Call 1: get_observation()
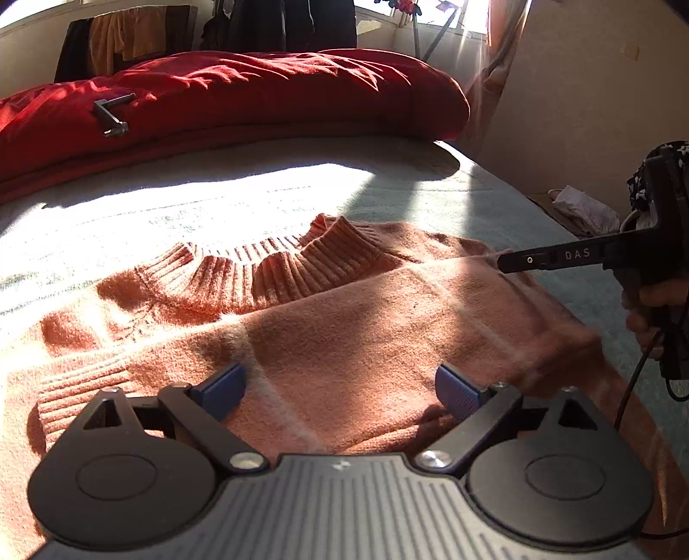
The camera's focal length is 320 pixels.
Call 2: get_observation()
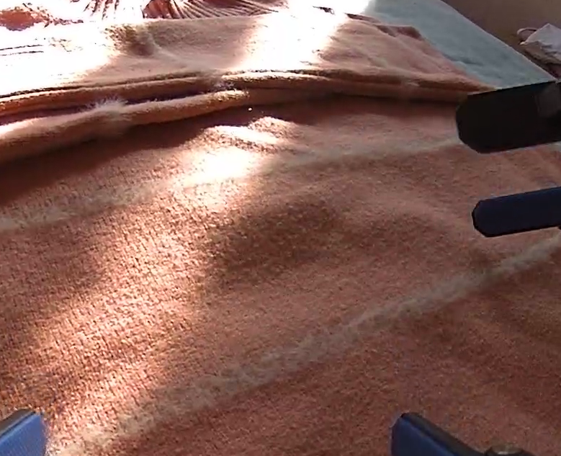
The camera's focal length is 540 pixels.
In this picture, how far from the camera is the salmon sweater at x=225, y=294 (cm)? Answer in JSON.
{"estimate_cm": 18.7}
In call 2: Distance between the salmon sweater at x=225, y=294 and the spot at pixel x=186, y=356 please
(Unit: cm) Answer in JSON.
{"estimate_cm": 3.0}
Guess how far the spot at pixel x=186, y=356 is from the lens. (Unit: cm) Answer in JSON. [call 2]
{"estimate_cm": 16.4}
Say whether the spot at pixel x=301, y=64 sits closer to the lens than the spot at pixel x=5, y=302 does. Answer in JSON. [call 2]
{"estimate": false}
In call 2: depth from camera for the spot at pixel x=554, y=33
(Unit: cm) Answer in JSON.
{"estimate_cm": 123.9}
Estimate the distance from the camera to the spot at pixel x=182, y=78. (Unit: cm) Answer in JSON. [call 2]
{"estimate_cm": 27.2}
